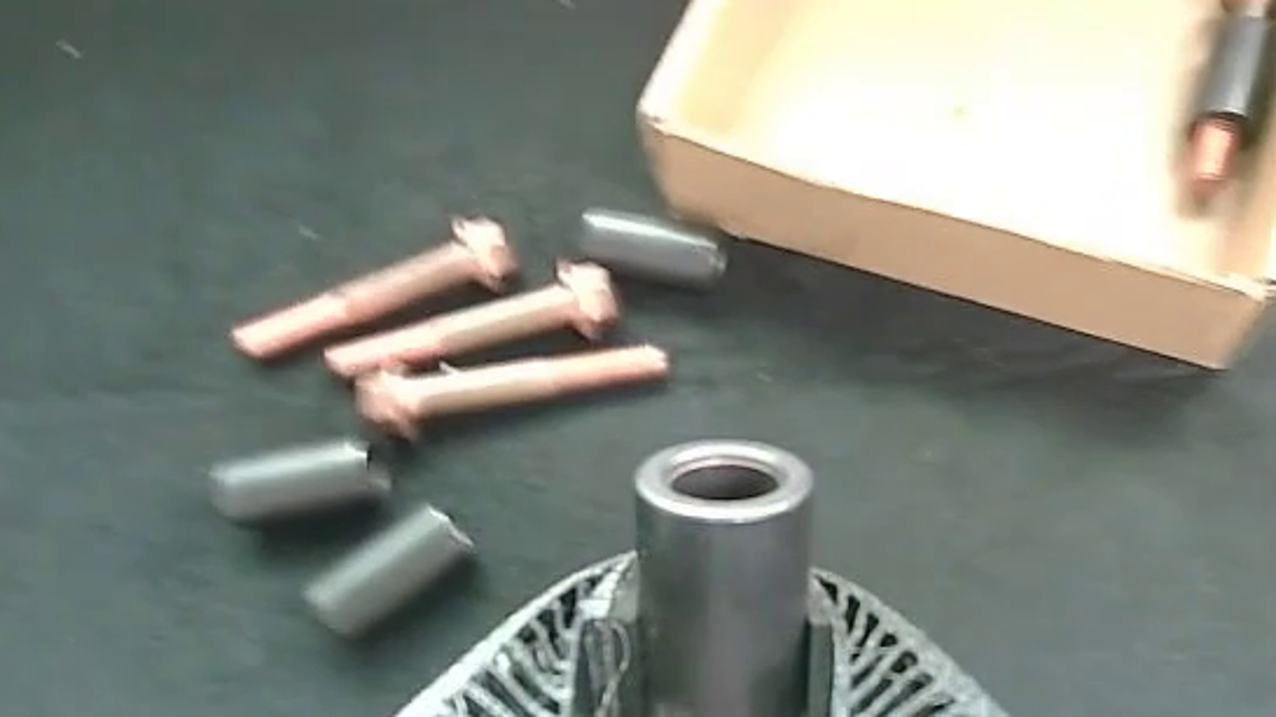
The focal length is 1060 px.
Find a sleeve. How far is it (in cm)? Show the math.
Position in the image: (725, 561)
Opposite edges: (639, 618), (809, 618)
Span in the image = 809 - 639 = 170 px
Physical span ≈ 1.9 cm
Distance = focal length · physical span / span in the image = 1060 · 1.9 / 170 = 11.8 cm
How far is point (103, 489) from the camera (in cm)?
29.3
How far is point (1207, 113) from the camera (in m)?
0.28
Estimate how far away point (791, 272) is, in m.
0.30
